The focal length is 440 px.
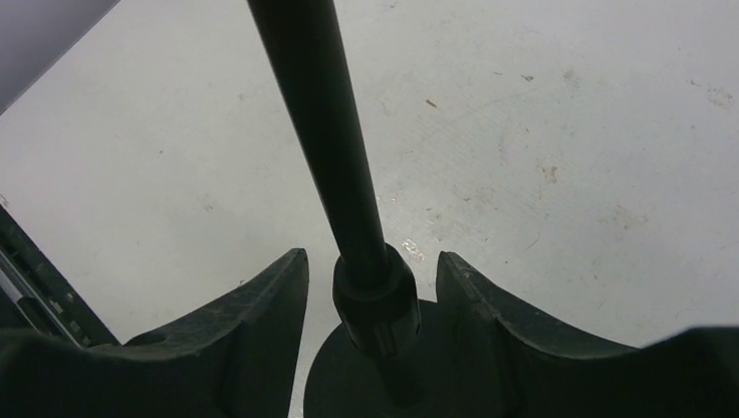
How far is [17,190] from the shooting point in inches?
18.34

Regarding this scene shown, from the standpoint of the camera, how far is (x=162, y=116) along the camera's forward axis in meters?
0.462

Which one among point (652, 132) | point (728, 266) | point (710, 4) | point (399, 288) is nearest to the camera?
point (399, 288)

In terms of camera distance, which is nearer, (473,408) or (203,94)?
(473,408)

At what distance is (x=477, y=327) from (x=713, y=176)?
0.366 meters

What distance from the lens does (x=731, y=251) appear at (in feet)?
1.071

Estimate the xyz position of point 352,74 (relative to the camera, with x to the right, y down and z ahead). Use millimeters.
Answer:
(-16, -134, 436)

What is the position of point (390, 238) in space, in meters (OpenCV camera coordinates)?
(0.018, 0.025, 0.378)

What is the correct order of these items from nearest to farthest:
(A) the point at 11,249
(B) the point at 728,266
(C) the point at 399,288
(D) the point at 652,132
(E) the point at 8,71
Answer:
(C) the point at 399,288 < (B) the point at 728,266 < (D) the point at 652,132 < (A) the point at 11,249 < (E) the point at 8,71

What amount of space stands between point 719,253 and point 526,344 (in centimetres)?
35.7

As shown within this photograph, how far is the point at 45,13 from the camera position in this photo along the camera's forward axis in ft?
1.712

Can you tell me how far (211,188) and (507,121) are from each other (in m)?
0.286

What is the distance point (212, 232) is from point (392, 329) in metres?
0.310

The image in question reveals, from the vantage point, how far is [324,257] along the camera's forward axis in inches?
15.06

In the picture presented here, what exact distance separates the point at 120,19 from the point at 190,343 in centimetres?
57.3

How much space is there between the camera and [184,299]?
39.4 centimetres

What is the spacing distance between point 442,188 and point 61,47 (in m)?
0.521

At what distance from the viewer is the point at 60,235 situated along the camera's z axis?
0.438 metres

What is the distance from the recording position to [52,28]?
53.5cm

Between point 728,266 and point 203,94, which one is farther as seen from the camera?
point 203,94

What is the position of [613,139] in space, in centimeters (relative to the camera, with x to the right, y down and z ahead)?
(21.2, -6.1, 37.0)

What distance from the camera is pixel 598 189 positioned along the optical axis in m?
0.359
